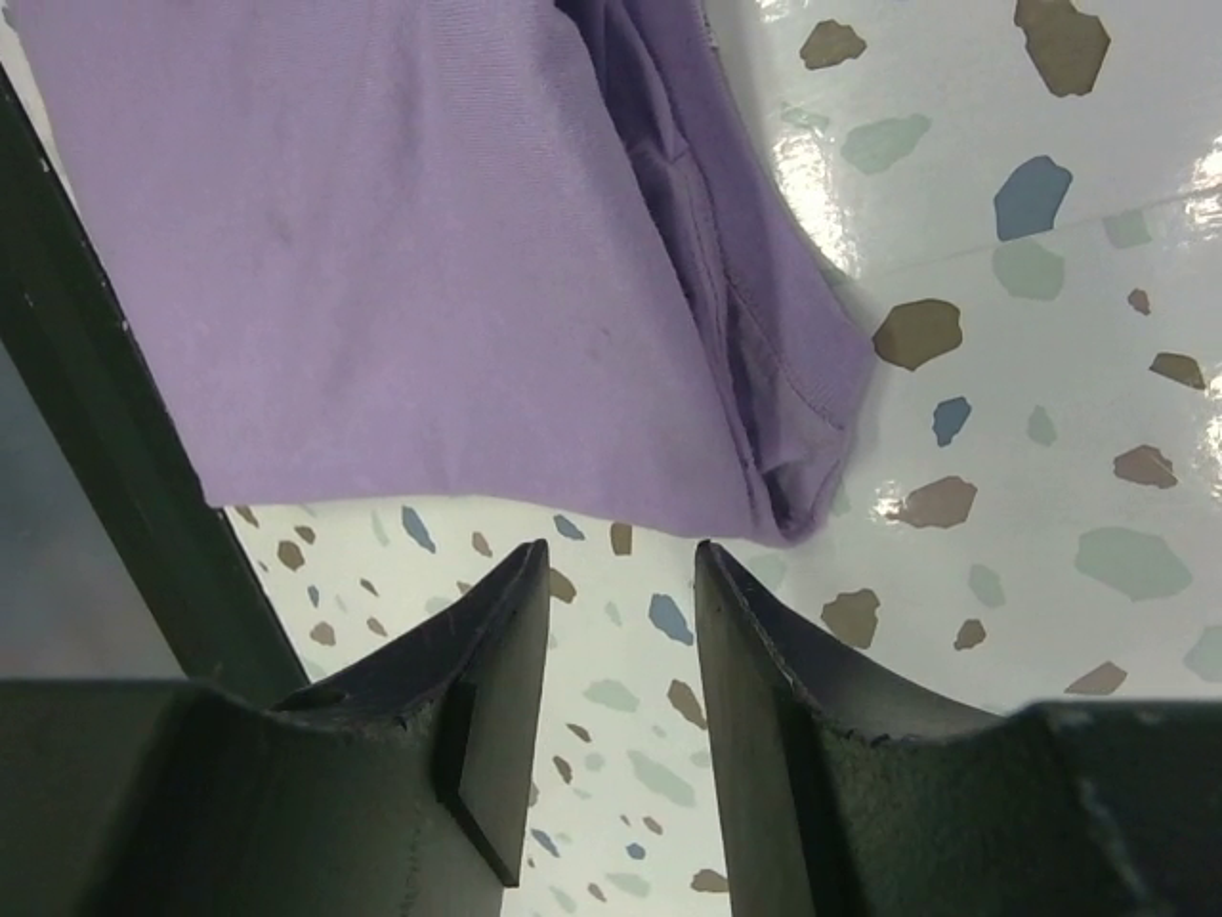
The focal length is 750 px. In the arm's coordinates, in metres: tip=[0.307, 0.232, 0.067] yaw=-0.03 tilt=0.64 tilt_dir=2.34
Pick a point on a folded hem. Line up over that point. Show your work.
Folded hem: at (793, 341)
Going straight down, the gripper lands at: (692, 487)
Error right in the image ≈ 0.017 m
Error up in the image ≈ 0.035 m
Image right, in the arm's axes = (cos(yaw), sin(yaw)) = (cos(-0.03), sin(-0.03)) = (1.000, -0.030)
Image up, in the arm's axes = (-sin(yaw), cos(yaw)) = (0.030, 1.000)
Move = error right * image right + error up * image up = 0.017 * (1.000, -0.030) + 0.035 * (0.030, 1.000) = (0.018, 0.034) m
New position = tip + move = (0.307, 0.232) + (0.018, 0.034) = (0.325, 0.266) m
Length of the move = sqrt(0.018^2 + 0.034^2) = 0.038 m
Lined up already (within 0.02 m)? 0.038 >= 0.02, so no
